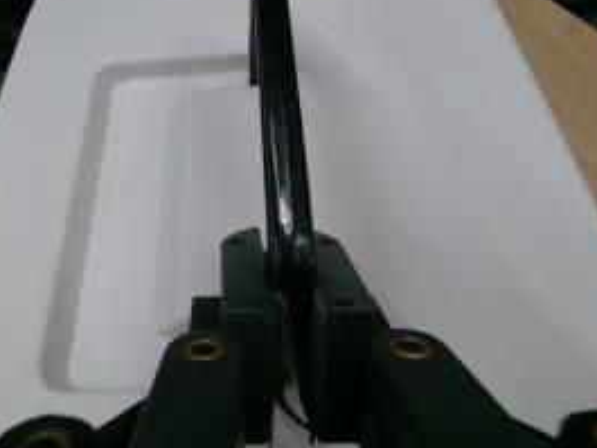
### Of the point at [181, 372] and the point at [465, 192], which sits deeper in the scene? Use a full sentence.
From the camera's viewpoint, the farther of the point at [181, 372] and the point at [465, 192] is the point at [465, 192].

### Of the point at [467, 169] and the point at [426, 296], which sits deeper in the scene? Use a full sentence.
From the camera's viewpoint, the farther of the point at [467, 169] and the point at [426, 296] is the point at [467, 169].

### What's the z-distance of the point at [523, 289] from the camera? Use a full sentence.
From the viewpoint of this photo, the point at [523, 289] is 12.7cm away.

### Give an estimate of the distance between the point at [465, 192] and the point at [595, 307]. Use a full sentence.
The actual distance between the point at [465, 192] and the point at [595, 307] is close to 4.7cm.

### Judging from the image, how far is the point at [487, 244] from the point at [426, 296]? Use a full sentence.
Between the point at [487, 244] and the point at [426, 296], the distance is 2.5cm.

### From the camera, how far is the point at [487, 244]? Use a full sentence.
The z-distance from the camera to the point at [487, 244] is 13.9cm.

